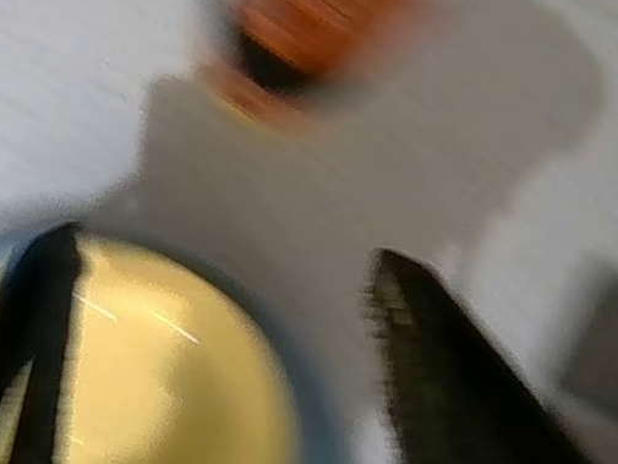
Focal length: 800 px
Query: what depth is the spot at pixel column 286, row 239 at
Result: 0.323 metres
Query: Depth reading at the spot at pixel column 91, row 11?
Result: 0.313 metres
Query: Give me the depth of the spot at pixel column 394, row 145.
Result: 0.340 metres
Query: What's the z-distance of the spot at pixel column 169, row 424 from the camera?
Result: 0.294 metres
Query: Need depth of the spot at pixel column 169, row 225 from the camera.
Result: 0.310 metres
